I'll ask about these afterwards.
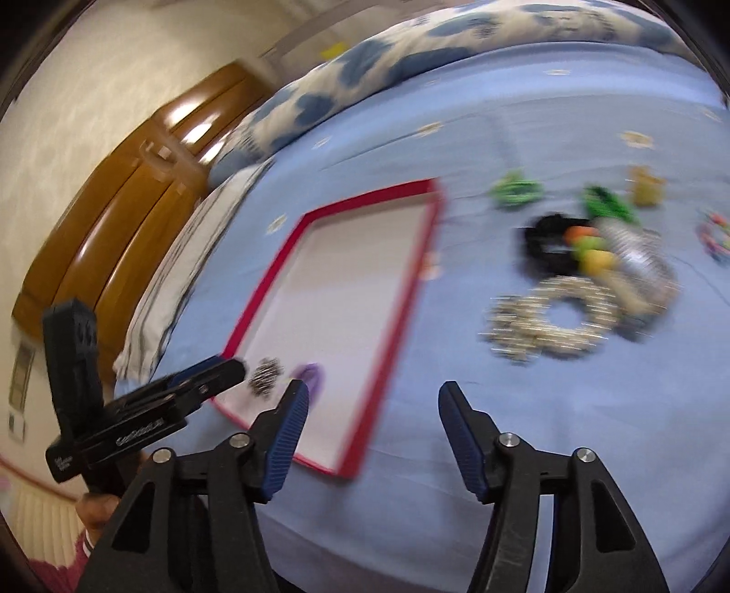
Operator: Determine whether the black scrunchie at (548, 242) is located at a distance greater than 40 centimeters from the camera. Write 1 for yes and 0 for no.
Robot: 0
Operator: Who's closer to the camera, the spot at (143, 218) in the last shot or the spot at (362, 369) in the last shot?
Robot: spot at (362, 369) in the last shot
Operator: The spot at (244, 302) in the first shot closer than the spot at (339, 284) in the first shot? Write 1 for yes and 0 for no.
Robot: 0
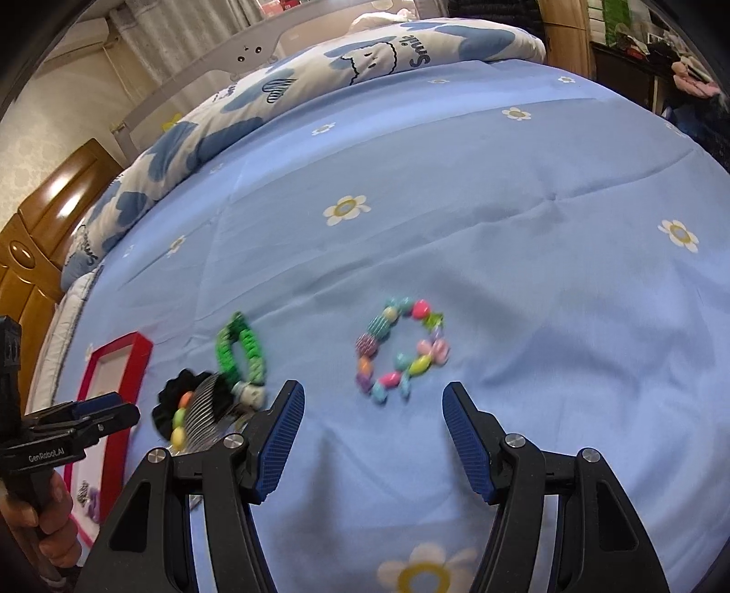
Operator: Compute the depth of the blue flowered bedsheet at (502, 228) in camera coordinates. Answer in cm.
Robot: 19.2
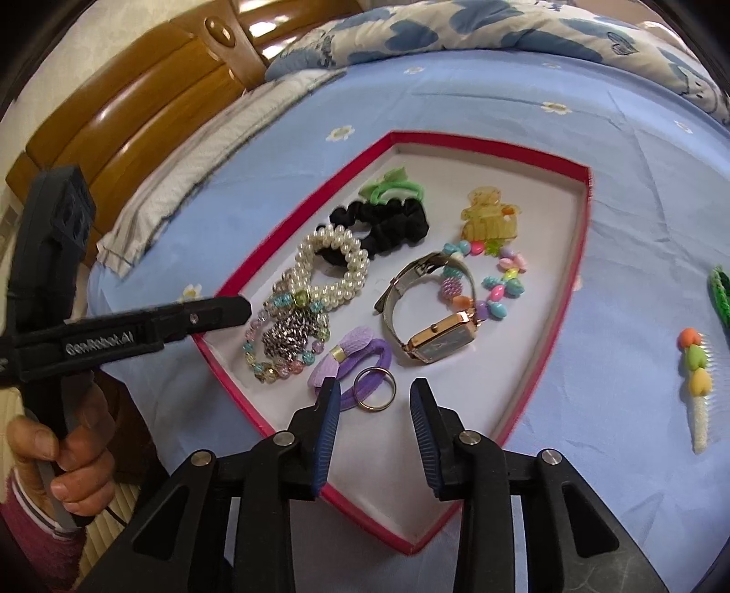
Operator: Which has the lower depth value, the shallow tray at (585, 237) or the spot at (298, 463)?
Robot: spot at (298, 463)
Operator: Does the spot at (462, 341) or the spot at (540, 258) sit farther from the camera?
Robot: spot at (540, 258)
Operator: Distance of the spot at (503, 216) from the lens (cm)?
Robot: 16.0
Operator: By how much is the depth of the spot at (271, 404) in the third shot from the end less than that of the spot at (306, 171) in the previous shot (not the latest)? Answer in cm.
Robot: 10.2
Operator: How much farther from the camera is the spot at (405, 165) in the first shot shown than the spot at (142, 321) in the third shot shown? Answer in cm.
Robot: 26.9
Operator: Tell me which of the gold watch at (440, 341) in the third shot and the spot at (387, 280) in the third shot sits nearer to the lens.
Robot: gold watch at (440, 341) in the third shot
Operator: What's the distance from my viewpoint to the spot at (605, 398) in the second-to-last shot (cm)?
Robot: 10.4
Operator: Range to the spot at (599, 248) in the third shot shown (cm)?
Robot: 15.0
